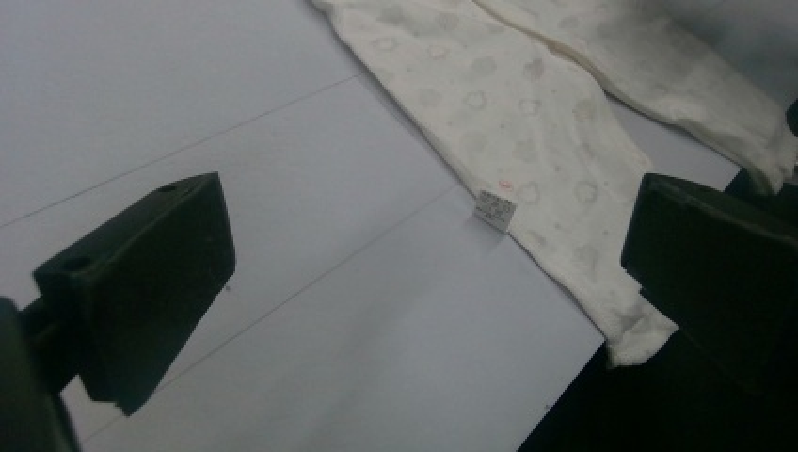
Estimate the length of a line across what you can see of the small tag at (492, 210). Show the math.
Actual span: about 1.9 cm
Edge pixels: (476, 204), (511, 218)
Apparent span = sqrt((511 - 476)^2 + (218 - 204)^2) = 38 px
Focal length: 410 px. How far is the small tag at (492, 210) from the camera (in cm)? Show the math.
Depth = focal length * actual span / apparent span = 410 * 1.9 / 38 = 20.5 cm
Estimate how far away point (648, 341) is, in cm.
19.9
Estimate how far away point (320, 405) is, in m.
0.157
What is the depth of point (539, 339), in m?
0.190
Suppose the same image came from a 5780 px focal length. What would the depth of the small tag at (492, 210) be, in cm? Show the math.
Depth = focal length * actual span / apparent span = 5780 * 1.9 / 38 = 289.0 cm
